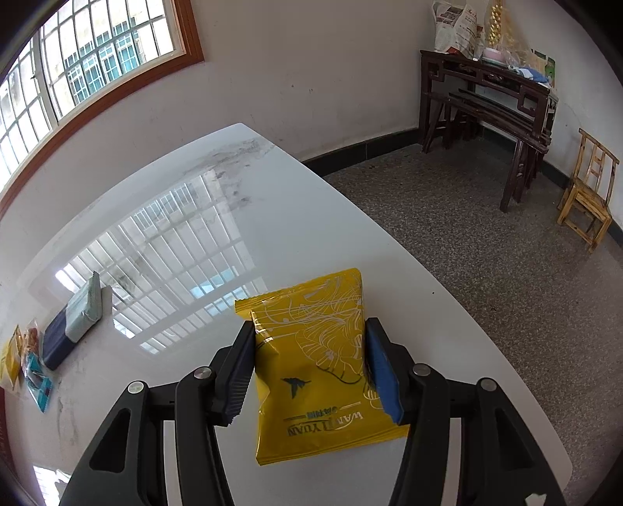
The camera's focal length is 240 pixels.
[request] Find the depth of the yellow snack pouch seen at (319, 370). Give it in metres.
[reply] 0.094 meters
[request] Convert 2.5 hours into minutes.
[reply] 2.5 hours is 150 minutes.
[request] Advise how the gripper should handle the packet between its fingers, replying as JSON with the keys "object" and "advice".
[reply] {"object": "yellow packet", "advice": "Grip it gently by its sides and avoid squeezing hard, so the packet doesn't burst and its contents aren't crushed."}
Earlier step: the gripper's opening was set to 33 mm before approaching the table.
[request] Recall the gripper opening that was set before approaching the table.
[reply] 33 mm
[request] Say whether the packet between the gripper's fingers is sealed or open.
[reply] It looks sealed.
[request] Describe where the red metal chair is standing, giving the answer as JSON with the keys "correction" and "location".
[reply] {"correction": "The chair isn't red metal; it is a light brown chair that looks like wood or bamboo.", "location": "on the speckled floor at the right, near the wall and the dark wooden table"}
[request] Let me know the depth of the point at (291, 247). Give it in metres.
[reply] 0.176 meters
